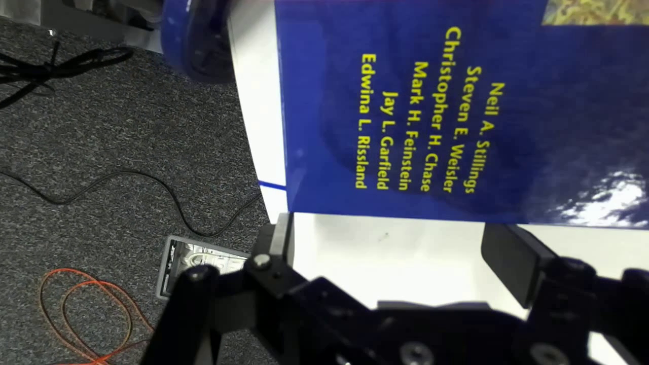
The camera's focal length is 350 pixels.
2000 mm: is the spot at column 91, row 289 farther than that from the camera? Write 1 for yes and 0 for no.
0
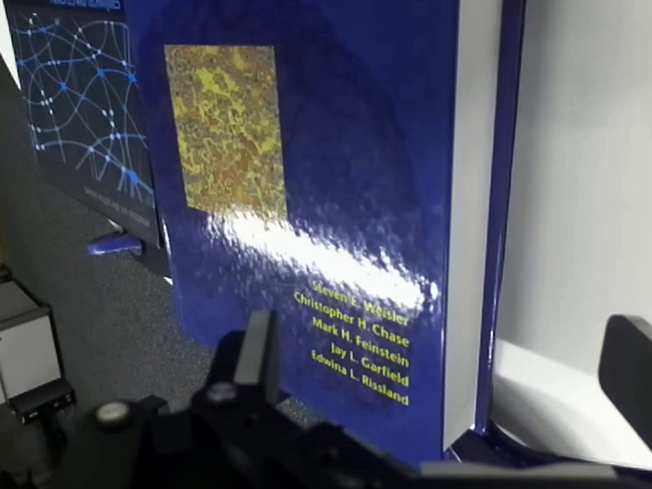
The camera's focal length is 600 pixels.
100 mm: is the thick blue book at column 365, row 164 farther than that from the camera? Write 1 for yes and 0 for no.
1
